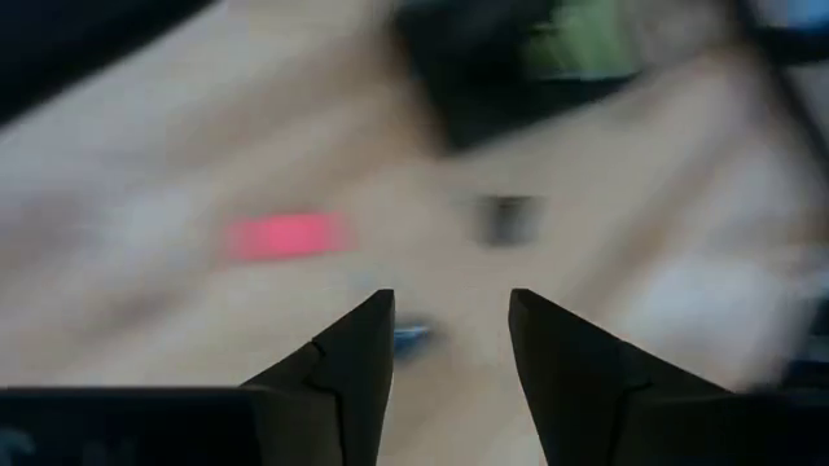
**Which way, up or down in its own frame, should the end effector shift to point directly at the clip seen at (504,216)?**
The gripper should go down.

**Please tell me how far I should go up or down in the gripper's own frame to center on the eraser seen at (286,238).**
It's 2.1 cm down in the gripper's frame.

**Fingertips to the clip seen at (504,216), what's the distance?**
That's about 17.7 cm.

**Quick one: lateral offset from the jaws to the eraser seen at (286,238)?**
8.0 cm left, more or less.

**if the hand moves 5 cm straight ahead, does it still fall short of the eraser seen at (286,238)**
Yes

